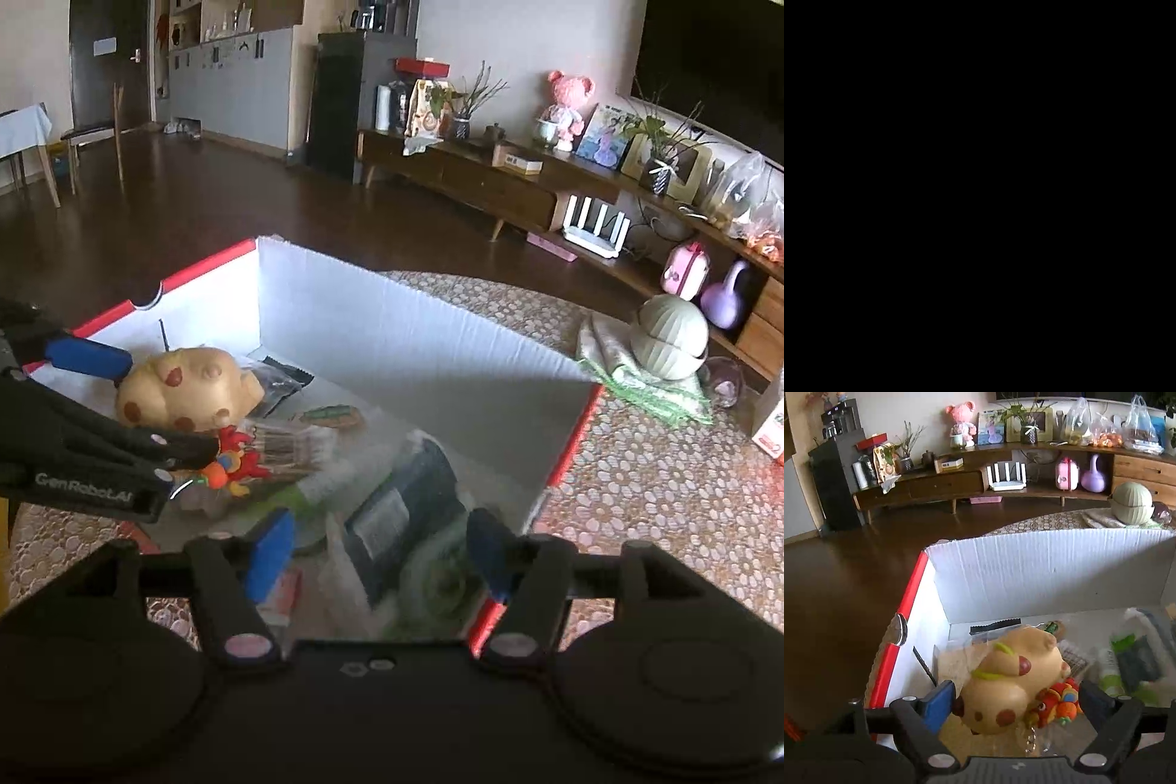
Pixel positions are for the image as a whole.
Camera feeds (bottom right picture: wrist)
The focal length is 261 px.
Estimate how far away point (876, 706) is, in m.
0.125
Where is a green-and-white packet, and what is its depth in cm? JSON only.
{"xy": [1112, 669], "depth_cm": 20.3}
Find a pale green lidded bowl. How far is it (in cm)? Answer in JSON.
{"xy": [1131, 503], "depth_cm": 41.5}
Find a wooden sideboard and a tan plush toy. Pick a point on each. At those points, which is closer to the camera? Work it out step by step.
Wooden sideboard: pixel (1013, 479), depth ≈ 162.2 cm
Tan plush toy: pixel (1010, 682), depth ≈ 13.5 cm
Comparison: 13.5 < 162.2
Answer: tan plush toy
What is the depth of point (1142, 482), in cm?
129.9
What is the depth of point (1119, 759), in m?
0.061
